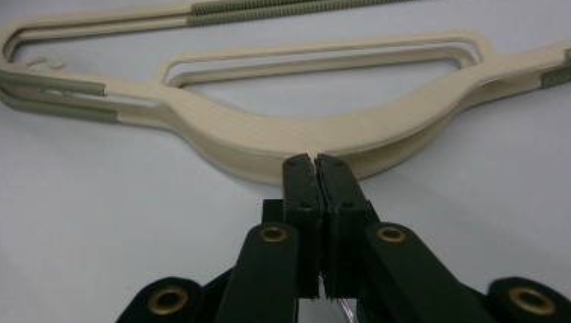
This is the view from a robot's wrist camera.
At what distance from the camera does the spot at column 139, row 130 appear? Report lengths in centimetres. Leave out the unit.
16.6
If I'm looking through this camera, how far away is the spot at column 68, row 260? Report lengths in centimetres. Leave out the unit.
13.7
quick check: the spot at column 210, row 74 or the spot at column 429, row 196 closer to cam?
spot at column 429, row 196
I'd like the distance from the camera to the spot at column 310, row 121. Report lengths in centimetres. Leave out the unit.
11.3
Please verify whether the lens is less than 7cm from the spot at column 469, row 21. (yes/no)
no
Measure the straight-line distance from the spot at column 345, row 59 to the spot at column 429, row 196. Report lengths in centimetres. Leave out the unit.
8.0
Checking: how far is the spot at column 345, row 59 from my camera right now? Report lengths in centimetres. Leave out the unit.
16.6
